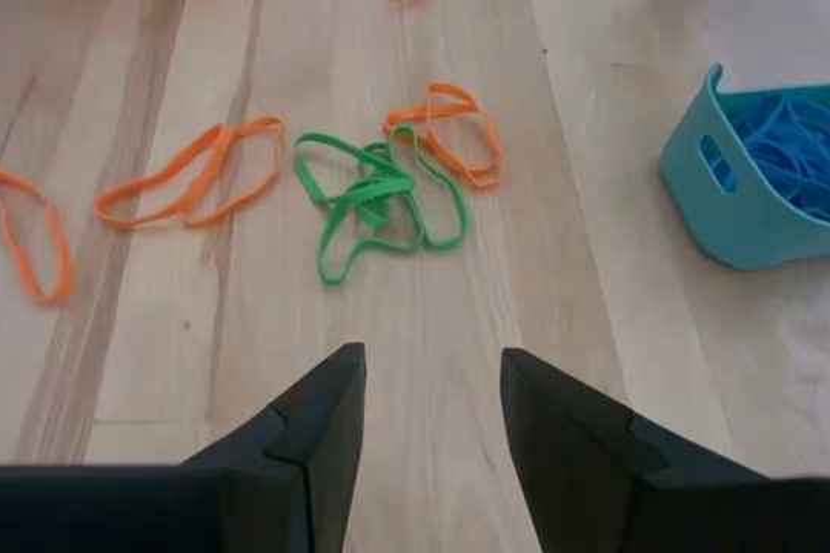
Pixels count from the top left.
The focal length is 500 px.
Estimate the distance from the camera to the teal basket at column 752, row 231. 23.6 cm
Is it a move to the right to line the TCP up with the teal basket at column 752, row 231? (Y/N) Y
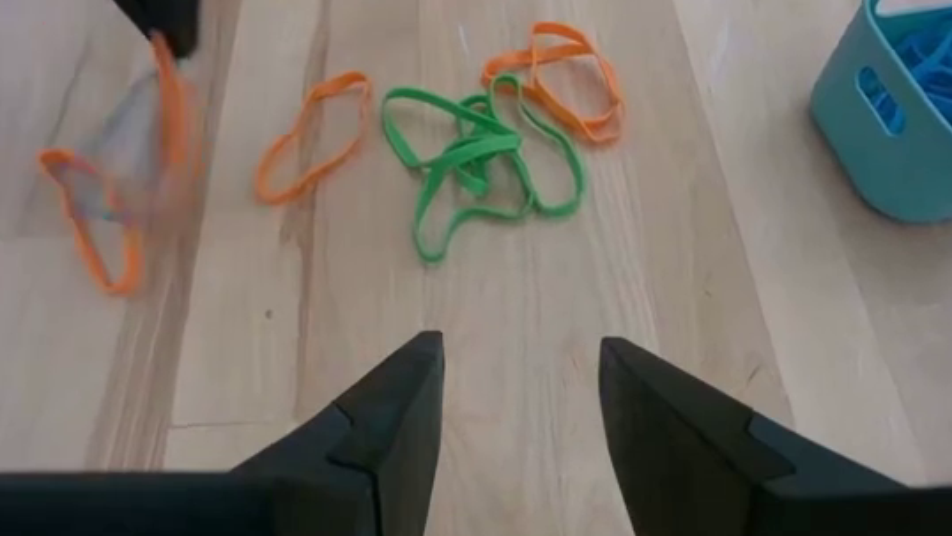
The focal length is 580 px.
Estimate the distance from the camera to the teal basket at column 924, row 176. 22.7 cm
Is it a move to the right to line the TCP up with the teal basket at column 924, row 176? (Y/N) Y
